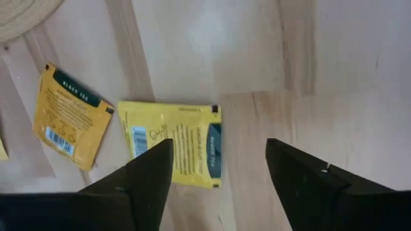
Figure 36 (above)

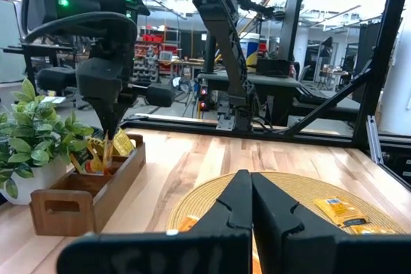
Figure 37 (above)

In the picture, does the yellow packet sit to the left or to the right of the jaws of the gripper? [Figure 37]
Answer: right
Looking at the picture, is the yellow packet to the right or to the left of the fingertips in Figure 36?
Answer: left
